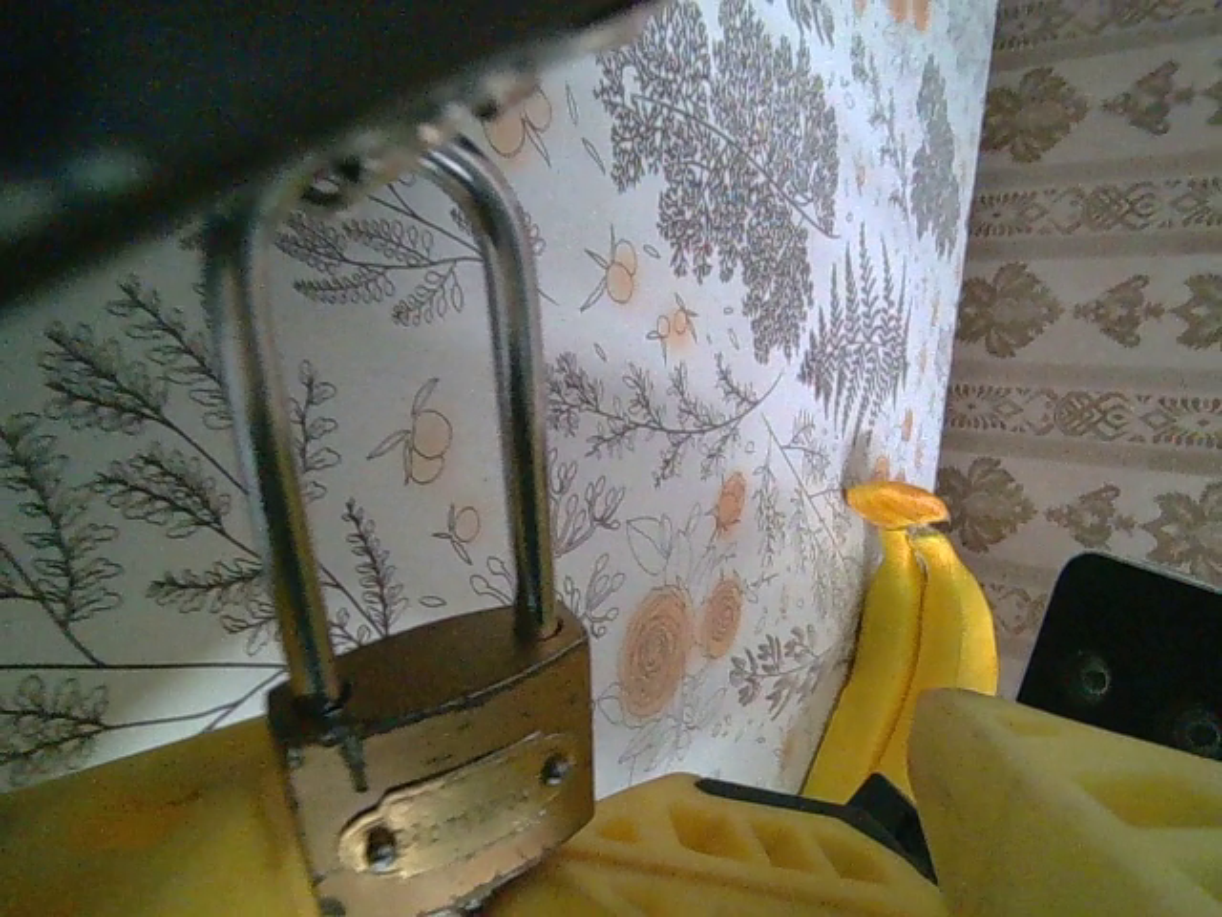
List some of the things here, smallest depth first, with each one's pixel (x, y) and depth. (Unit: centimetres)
1. yellow banana: [854, 742], 34.1 cm
2. yellow banana: [957, 648], 34.5 cm

